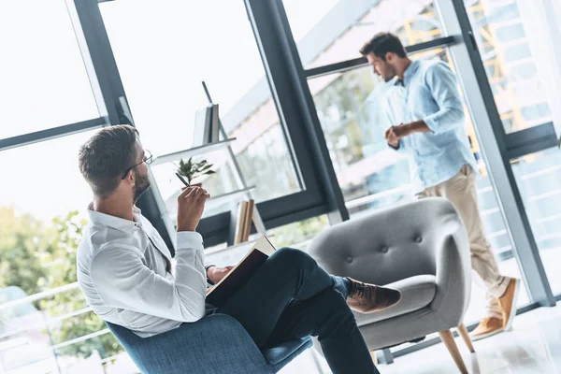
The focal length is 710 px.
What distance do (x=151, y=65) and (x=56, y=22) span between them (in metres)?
0.49

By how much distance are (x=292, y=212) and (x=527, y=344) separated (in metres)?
1.32

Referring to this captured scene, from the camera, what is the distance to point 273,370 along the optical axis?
216 cm

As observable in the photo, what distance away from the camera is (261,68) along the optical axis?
151 inches

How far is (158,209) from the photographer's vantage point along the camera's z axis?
3398mm

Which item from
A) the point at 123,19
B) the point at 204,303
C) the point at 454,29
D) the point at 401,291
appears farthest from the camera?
the point at 454,29

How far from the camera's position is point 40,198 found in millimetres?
3291

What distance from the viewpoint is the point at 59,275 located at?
3.38 metres

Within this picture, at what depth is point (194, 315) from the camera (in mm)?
2016

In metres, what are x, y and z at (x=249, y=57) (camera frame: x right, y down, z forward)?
(-0.17, -0.69, 3.80)

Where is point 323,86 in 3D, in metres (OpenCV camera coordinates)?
(0.24, -0.55, 3.91)

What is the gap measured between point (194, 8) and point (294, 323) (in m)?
2.04

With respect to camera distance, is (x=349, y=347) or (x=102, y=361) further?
(x=102, y=361)

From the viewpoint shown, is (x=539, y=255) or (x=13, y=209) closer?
(x=13, y=209)

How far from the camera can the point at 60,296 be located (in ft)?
11.2

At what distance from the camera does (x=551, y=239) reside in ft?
14.2

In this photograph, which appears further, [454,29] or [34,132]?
[454,29]

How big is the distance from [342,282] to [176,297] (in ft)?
2.19

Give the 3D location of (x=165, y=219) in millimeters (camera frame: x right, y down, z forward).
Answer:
(-520, 145, 3213)

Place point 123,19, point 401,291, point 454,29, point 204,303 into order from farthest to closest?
point 454,29 → point 123,19 → point 401,291 → point 204,303

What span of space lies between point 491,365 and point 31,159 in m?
2.30

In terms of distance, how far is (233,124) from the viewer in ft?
12.2

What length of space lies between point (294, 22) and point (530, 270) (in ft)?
6.45
